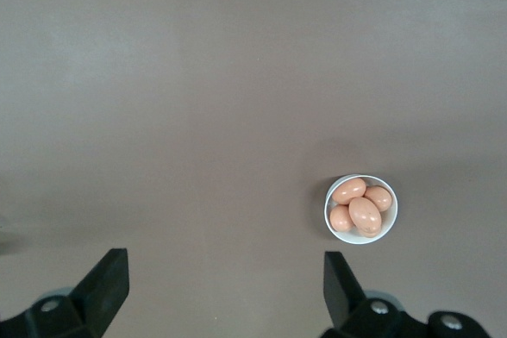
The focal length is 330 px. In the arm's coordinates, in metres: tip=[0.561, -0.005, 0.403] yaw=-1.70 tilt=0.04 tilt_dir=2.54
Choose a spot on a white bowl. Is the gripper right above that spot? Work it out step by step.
White bowl: pixel (351, 236)
Going straight down, the gripper lands at: (247, 135)
Error right in the picture ≈ 0.170 m
Error up in the picture ≈ -0.165 m
Picture right, in the arm's axes = (cos(yaw), sin(yaw)) = (cos(-1.70), sin(-1.70)) = (-0.129, -0.992)
Picture up, in the arm's axes = (-sin(yaw), cos(yaw)) = (0.992, -0.129)
Move = error right · picture right + error up · picture up = 0.170 · (-0.129, -0.992) + (-0.165) · (0.992, -0.129) = (-0.186, -0.147) m
Target = tip + move = (0.561, -0.005) + (-0.186, -0.147) = (0.375, -0.152) m
Distance to move = √((-0.186)² + (-0.147)²) = 0.237 m
Lined up (within 0.02 m)? 0.237 ≥ 0.02, so no
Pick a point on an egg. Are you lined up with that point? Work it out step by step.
Egg: pixel (353, 187)
Going straight down, the gripper lands at: (247, 135)
Error right in the picture ≈ 0.170 m
Error up in the picture ≈ -0.080 m
Picture right, in the arm's axes = (cos(yaw), sin(yaw)) = (cos(-1.70), sin(-1.70)) = (-0.129, -0.992)
Picture up, in the arm's axes = (-sin(yaw), cos(yaw)) = (0.992, -0.129)
Move = error right · picture right + error up · picture up = 0.170 · (-0.129, -0.992) + (-0.080) · (0.992, -0.129) = (-0.101, -0.158) m
Target = tip + move = (0.561, -0.005) + (-0.101, -0.158) = (0.460, -0.163) m
Distance to move = √((-0.101)² + (-0.158)²) = 0.188 m
Lined up (within 0.02 m)? 0.188 ≥ 0.02, so no
